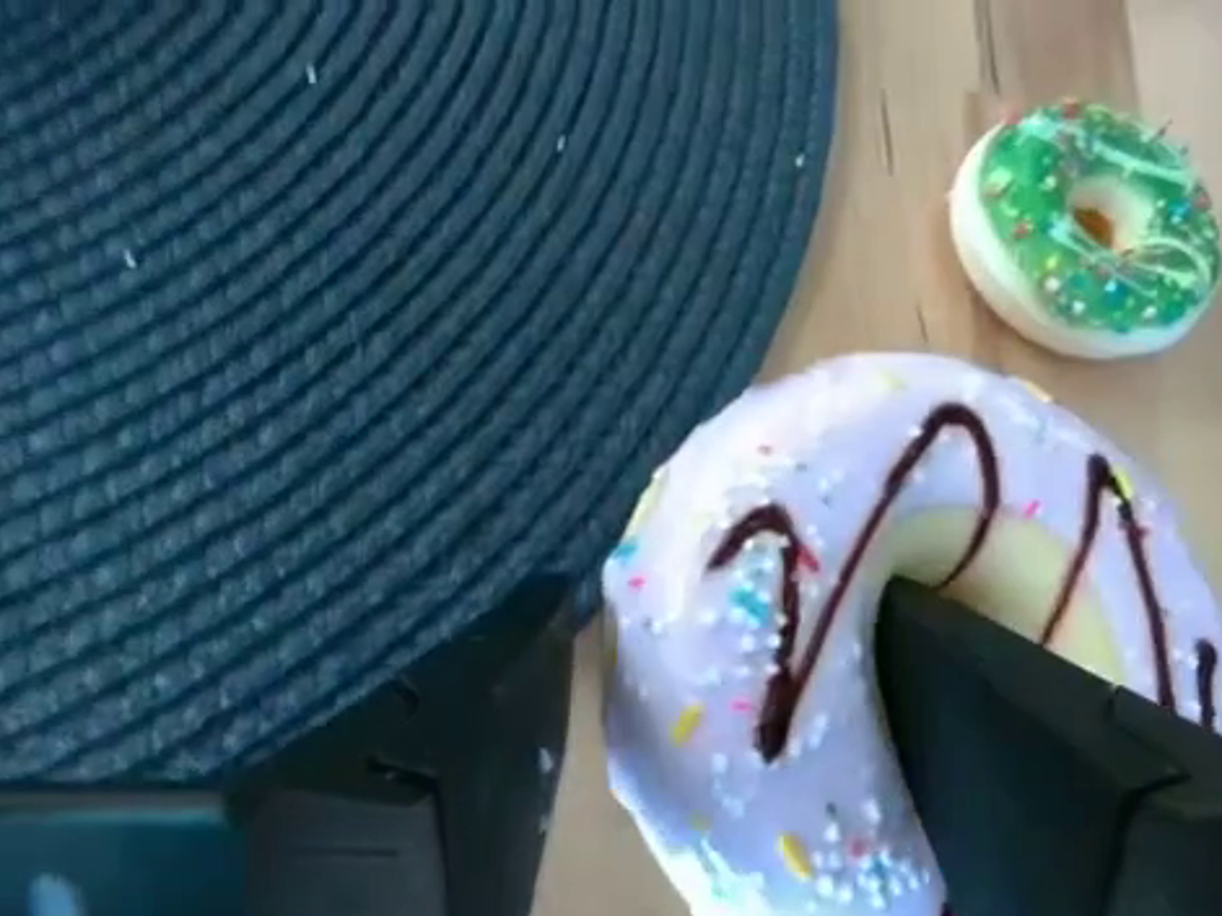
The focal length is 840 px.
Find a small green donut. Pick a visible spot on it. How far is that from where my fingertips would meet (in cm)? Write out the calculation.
Where the fingertips would meet: at (742, 623), depth ≈ 11.0 cm
Small green donut: at (1083, 206), depth ≈ 14.7 cm
Ahead = object depth - fingertip depth = 14.7 - 11.0 = 3.7 cm
Right of the fingertips ≈ 6.4 cm
Down from the fingertips ≈ -6.7 cm
Straight-line distance = √(ahead² + right² + down²) = √(3.7² + 6.4² + (-6.7)²) = 10.0 cm
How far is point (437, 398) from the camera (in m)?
0.118
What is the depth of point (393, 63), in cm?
13.5
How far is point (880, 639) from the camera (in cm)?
10.0
